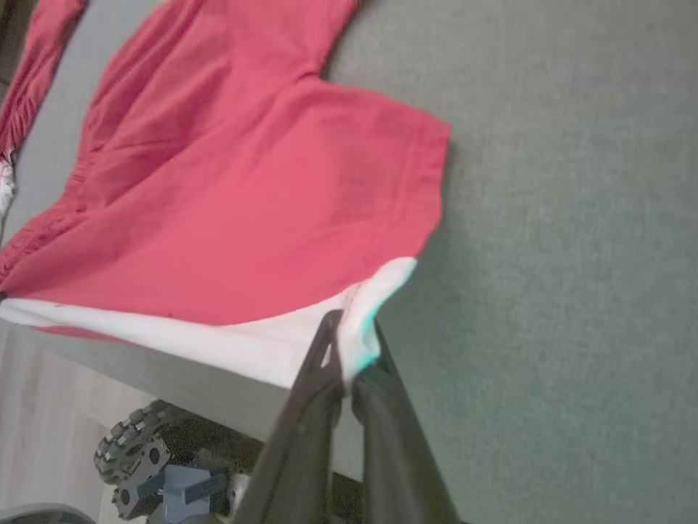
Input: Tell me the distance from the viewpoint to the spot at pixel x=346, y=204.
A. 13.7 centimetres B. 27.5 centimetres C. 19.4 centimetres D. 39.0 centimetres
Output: C
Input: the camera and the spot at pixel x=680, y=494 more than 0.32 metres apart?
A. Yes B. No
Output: B
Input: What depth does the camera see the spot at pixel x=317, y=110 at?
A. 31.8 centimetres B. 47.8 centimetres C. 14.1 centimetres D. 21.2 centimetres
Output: D
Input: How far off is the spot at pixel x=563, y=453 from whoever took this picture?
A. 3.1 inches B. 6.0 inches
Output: B
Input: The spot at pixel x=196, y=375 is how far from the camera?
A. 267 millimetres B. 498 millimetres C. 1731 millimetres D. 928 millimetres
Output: A
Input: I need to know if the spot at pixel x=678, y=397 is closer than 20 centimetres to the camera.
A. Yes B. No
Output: A
